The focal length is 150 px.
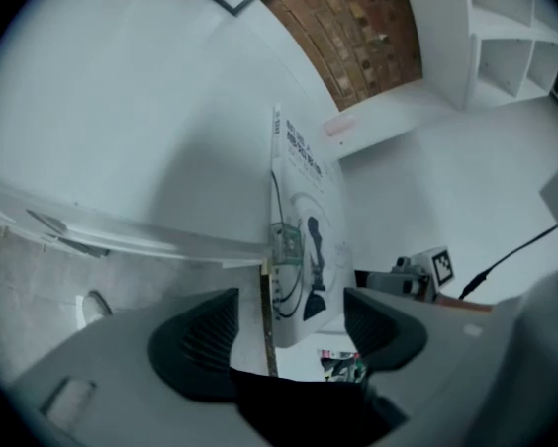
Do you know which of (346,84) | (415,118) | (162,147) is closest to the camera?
(162,147)

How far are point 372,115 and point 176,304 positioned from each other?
715 mm

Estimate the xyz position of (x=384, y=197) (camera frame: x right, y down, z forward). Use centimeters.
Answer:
(51.0, -12.7, 61.6)

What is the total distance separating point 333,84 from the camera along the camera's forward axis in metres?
0.456

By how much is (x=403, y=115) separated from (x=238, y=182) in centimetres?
63.9

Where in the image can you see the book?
(299, 230)

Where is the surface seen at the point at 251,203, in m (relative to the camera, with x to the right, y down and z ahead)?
(-0.022, -0.016, 0.120)

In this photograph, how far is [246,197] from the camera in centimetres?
11.7

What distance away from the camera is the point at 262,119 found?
0.540 feet

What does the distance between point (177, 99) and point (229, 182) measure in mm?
75

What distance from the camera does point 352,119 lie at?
43.3 centimetres

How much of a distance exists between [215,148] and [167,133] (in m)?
0.035

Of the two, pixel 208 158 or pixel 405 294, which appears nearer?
pixel 208 158

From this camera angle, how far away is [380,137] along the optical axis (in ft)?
1.347

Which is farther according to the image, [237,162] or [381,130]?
[381,130]

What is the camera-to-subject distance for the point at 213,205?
0.305 ft

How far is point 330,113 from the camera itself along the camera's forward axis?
519 millimetres

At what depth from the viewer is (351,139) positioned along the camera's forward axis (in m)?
0.478
